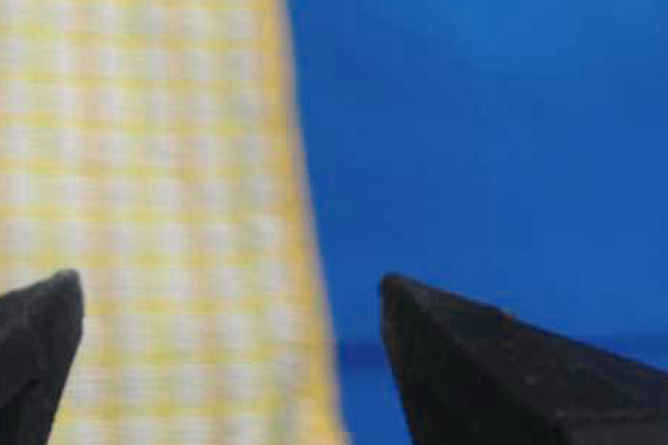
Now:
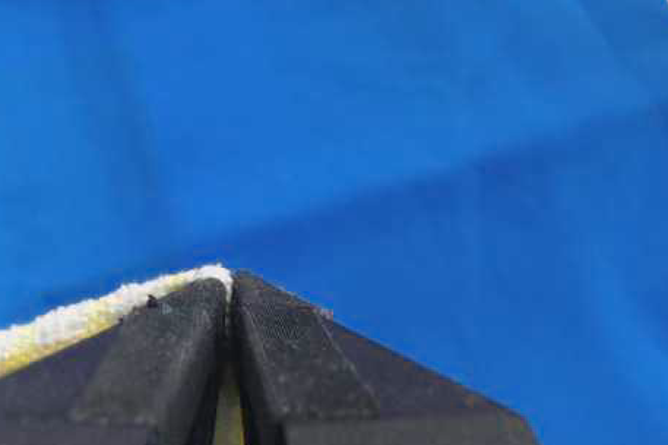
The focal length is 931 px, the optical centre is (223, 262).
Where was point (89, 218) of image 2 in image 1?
out of view
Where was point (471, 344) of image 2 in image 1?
out of view
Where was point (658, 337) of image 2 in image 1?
out of view
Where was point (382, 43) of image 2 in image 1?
out of view
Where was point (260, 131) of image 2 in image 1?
out of view
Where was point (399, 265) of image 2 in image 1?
out of view
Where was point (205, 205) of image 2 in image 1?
out of view
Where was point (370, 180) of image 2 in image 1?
out of view
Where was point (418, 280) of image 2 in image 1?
out of view
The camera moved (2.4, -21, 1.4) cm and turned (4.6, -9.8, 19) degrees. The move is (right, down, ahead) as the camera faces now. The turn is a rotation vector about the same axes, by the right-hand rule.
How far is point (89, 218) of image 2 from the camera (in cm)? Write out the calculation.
Same point in image 1: out of view, so can't triangulate
Depth by eye: about 36.0 cm
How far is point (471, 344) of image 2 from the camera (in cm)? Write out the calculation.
Same point in image 1: out of view, so can't triangulate
Depth by eye: about 33.4 cm
